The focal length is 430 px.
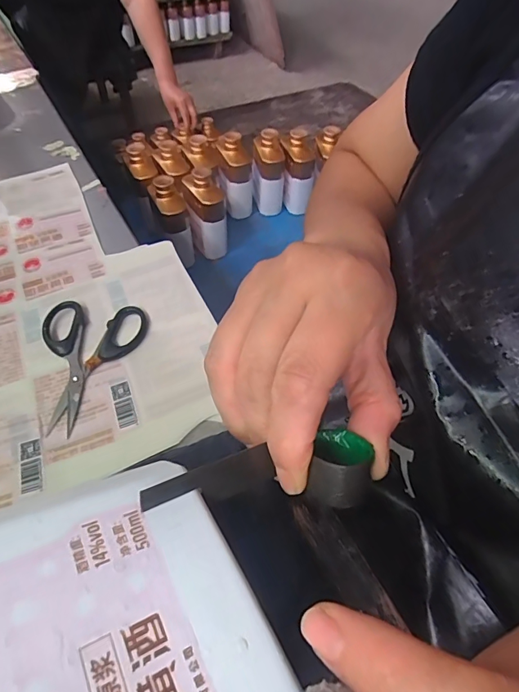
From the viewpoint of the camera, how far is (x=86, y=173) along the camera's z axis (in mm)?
514

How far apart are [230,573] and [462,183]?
0.20 metres

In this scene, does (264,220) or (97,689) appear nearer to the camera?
(97,689)

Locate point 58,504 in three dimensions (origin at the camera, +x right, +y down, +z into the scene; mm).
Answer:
(-57, 46, 123)

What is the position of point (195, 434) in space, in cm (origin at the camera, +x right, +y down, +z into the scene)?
(-4.6, 6.3, 30.7)

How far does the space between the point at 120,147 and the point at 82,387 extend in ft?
3.90

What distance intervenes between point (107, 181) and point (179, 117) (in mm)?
291

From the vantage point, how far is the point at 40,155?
53.9 cm

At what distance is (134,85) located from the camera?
2020mm

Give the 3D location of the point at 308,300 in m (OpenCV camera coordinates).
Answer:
(0.018, -0.016, 0.156)

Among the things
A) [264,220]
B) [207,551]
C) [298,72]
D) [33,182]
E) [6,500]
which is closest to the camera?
[207,551]

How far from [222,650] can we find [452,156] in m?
0.23

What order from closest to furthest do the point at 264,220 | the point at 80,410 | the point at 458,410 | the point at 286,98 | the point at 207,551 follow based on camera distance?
the point at 207,551 → the point at 458,410 → the point at 80,410 → the point at 264,220 → the point at 286,98

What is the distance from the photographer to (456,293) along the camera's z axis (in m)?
0.19

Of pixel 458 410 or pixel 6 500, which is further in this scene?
pixel 6 500

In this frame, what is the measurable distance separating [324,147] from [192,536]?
956 mm

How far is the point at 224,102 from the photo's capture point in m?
2.13

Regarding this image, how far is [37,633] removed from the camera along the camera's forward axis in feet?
0.33

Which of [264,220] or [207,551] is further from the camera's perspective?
[264,220]

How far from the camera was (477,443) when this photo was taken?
184 mm

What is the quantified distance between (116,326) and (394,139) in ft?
0.83

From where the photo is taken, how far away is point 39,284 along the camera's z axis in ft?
1.31

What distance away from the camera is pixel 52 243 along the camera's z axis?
0.43m
